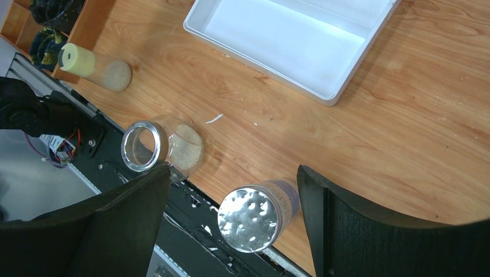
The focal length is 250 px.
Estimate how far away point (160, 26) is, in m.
0.47
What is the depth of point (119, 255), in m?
0.09
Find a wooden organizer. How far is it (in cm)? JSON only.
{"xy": [21, 28], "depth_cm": 61.0}
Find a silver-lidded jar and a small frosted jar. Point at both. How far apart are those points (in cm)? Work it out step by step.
Silver-lidded jar: at (259, 208), depth ≈ 21.3 cm
Small frosted jar: at (160, 139), depth ≈ 31.9 cm
Difference in the image plane ≈ 13.3 cm
Depth difference = 31.9 - 21.3 = 10.6 cm
Straight-line distance = √(difference in the image plane² + depth difference²) = √(13.3² + 10.6²) = 17.0 cm
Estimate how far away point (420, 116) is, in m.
0.30
